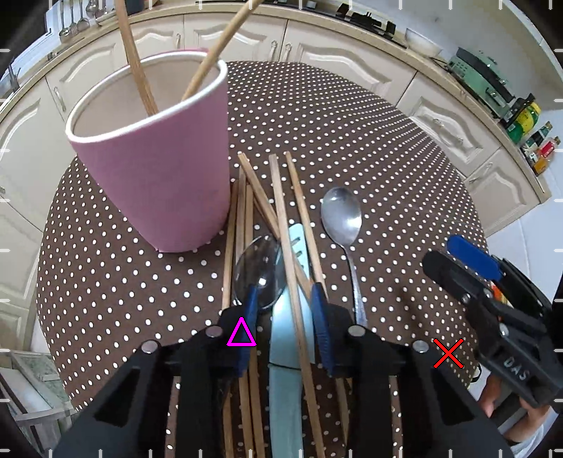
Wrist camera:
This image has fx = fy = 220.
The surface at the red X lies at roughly 5.3 in from the camera.
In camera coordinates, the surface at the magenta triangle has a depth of 3.3 in.
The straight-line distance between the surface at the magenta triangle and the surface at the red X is 7.6 in.
